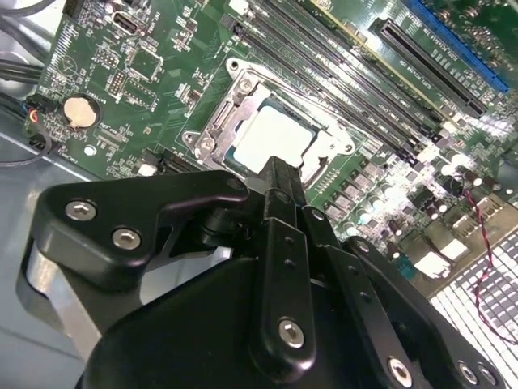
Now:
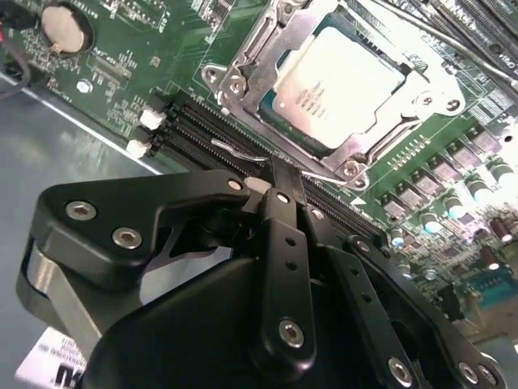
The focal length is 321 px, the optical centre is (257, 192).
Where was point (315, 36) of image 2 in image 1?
[258, 111]
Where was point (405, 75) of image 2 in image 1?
[316, 132]
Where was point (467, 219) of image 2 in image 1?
[373, 223]
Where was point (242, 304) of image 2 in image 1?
on the gripper
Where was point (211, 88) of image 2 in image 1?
[189, 147]
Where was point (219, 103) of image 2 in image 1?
[196, 156]
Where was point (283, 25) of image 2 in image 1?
[238, 105]
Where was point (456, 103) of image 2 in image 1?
[350, 146]
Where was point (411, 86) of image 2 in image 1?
[321, 138]
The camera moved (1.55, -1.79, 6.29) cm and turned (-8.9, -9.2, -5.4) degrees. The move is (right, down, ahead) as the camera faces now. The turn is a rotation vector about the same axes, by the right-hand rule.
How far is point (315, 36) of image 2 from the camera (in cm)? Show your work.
Match in image 1: (258, 111)
Lens distortion: small
Without the rotation = (258, 111) rotated by (8.9, 9.2, 5.4) degrees = (322, 57)
Shift in y = 57 − 36 = 21 px
Pixels from centre = 57 − 192 = -135 px
Depth = (focal length × move down − pixels from centre × move ahead) ÷ shift = (321 × (-1.79) − (-135) × 6.29) ÷ 21 = (-574.59 − (-849.15)) ÷ 21 = 274.56 ÷ 21 = 13.1 cm
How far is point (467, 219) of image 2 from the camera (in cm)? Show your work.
Match in image 1: (373, 223)
Lens distortion: small
Without the rotation = (373, 223) rotated by (8.9, 9.2, 5.4) degrees = (433, 188)
Shift in x = 433 − 467 = -34 px
Pixels from centre = 433 − 257 = 176 px
Depth = (focal length × move right − pixels from centre × move ahead) ÷ shift = (321 × 1.55 − 176 × 6.29) ÷ (-34) = (497.55 − 1107.04) ÷ (-34) = -609.49 ÷ (-34) = 17.9 cm
